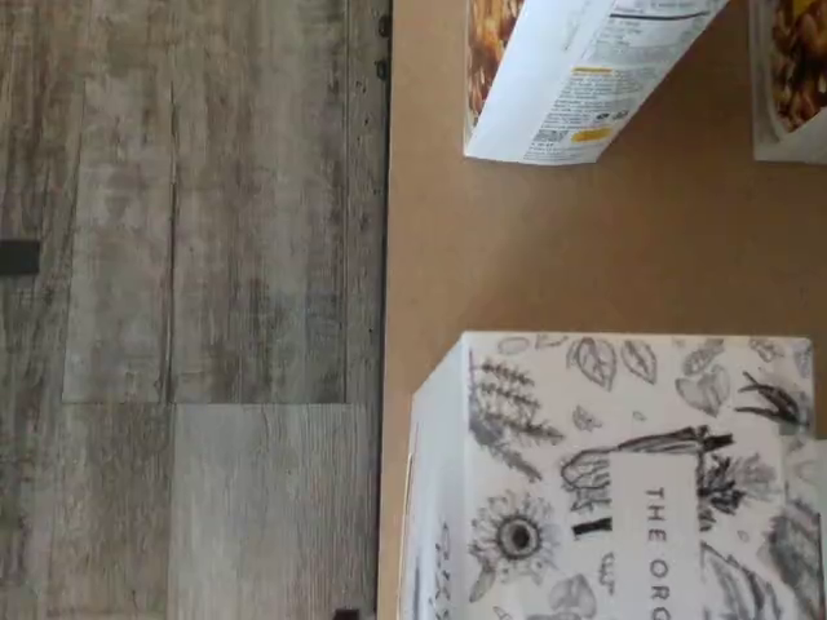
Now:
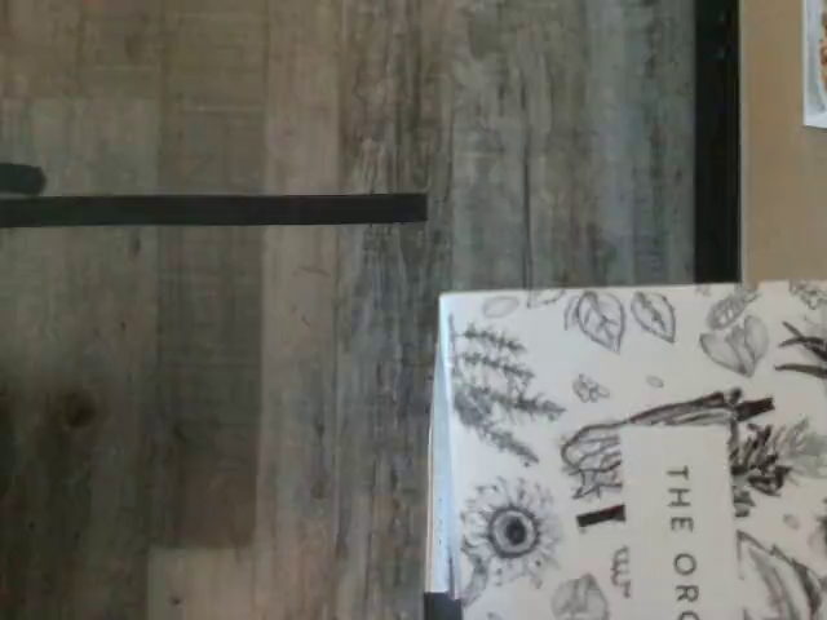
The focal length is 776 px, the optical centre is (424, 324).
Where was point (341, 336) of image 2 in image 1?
out of view
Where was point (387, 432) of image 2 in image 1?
out of view
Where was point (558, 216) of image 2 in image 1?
[212, 269]
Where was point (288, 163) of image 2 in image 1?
out of view
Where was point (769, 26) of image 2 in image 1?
[424, 33]
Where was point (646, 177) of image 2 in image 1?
[325, 223]
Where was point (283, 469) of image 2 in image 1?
out of view
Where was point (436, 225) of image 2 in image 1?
[49, 279]
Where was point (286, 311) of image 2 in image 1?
out of view
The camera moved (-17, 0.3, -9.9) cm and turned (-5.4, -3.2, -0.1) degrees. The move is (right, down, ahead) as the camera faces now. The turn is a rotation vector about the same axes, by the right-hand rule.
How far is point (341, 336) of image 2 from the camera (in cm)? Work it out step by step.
In image 1: out of view, so can't triangulate
Depth ≈ 48.6 cm
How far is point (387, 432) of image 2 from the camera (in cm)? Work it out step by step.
In image 1: out of view, so can't triangulate
Depth ≈ 48.3 cm
